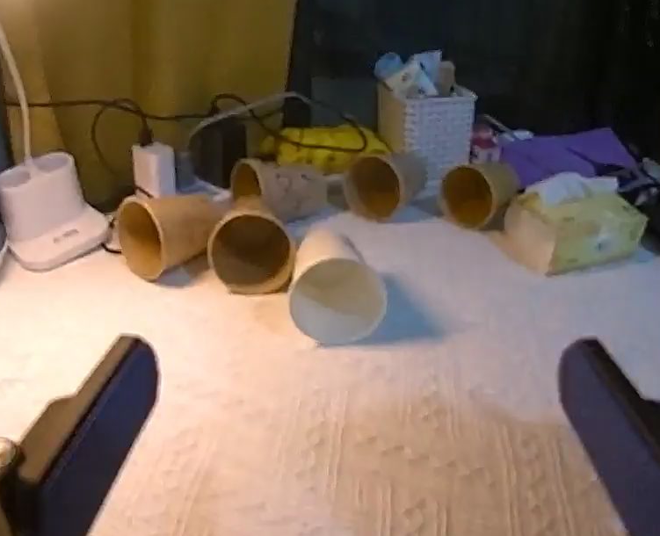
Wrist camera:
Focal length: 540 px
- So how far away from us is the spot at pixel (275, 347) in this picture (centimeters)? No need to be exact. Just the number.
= 40
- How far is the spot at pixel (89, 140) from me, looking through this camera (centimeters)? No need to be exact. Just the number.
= 51
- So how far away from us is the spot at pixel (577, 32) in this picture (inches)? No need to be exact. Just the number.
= 42
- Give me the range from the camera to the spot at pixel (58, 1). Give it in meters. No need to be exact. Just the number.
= 0.42
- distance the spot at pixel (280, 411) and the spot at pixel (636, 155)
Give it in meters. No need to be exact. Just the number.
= 0.62
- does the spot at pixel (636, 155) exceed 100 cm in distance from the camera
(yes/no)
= No.
